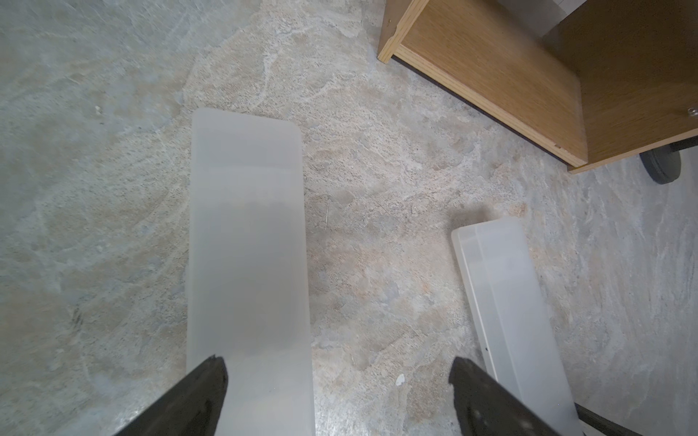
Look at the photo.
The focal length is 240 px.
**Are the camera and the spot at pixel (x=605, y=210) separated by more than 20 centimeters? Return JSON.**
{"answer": true}

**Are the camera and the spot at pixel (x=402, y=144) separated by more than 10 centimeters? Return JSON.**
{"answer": true}

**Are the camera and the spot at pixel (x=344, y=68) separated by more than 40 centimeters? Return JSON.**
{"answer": false}

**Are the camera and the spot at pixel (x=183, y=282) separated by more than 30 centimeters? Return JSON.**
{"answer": false}

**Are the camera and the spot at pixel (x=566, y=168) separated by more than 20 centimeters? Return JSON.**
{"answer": true}

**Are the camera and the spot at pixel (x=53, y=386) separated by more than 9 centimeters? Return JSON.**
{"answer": true}

